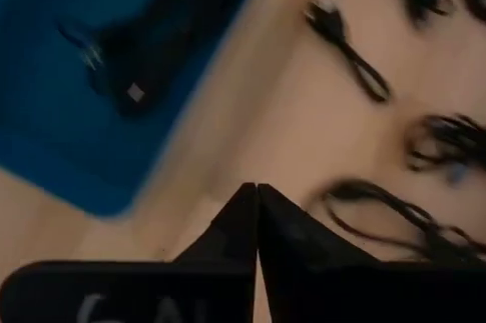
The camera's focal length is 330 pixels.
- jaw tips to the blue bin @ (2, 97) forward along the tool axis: 15.5 centimetres
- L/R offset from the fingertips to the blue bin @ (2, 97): 19.2 centimetres left
